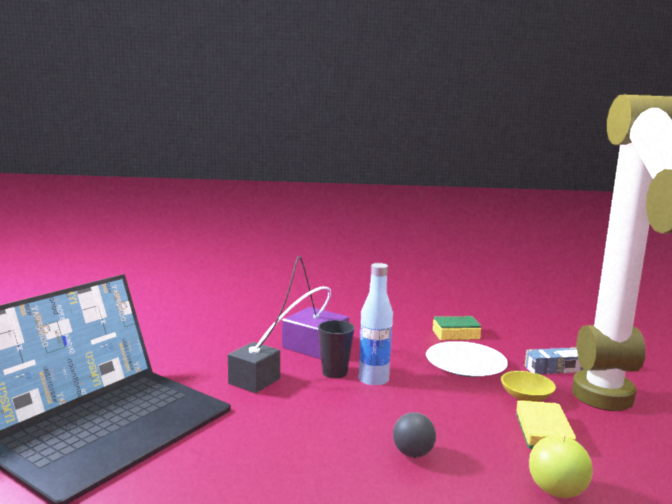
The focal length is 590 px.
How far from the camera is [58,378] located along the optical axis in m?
0.99

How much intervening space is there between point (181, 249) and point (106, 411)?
1148mm

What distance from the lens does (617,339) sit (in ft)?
3.40

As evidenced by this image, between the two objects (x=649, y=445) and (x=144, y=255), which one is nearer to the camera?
(x=649, y=445)

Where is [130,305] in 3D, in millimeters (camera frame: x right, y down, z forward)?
(-389, 102, 1119)

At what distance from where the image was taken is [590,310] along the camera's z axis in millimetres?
1583

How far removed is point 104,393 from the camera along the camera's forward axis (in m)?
1.04

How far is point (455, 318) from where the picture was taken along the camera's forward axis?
1391 millimetres

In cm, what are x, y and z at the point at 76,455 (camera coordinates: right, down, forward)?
(-37.7, 29.6, 86.2)

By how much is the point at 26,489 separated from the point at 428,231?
76.52 inches

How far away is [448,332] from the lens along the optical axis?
4.412 feet

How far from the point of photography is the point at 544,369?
46.76 inches

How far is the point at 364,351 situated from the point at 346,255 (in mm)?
975

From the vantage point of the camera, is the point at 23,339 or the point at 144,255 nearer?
the point at 23,339

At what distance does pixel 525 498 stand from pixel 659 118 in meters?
0.61

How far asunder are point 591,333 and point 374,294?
401 mm

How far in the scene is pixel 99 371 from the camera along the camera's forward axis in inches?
41.20

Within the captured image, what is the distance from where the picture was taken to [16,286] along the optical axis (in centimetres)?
163.4

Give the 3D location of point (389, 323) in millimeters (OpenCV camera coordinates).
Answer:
(102, 135, 1104)

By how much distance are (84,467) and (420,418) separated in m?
0.49
